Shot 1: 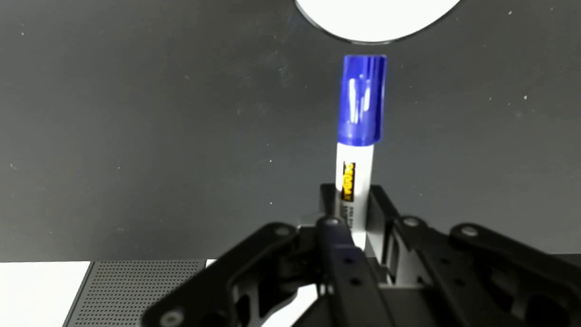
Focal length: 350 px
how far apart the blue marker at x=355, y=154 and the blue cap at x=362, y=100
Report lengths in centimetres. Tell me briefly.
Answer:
About 2.3 cm apart.
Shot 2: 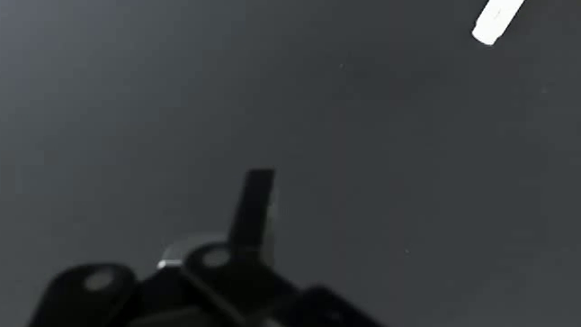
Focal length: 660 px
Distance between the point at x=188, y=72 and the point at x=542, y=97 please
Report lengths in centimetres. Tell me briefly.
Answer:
Best guess: 21.3 cm.
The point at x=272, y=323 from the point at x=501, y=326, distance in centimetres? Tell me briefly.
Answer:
About 44.3 cm.
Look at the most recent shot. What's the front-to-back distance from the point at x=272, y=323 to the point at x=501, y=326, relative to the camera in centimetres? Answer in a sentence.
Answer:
My estimate is 40.1 cm.
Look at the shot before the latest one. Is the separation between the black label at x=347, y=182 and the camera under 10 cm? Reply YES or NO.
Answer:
NO
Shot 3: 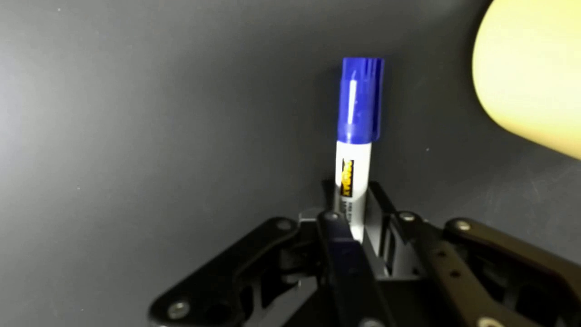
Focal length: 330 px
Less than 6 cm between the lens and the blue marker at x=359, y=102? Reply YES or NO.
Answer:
NO
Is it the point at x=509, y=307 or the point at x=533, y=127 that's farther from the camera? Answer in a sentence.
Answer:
The point at x=533, y=127 is farther.
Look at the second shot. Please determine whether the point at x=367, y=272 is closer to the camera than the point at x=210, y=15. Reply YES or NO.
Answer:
NO
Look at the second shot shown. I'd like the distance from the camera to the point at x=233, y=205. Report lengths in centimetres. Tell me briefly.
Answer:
Depth: 44.5 cm.
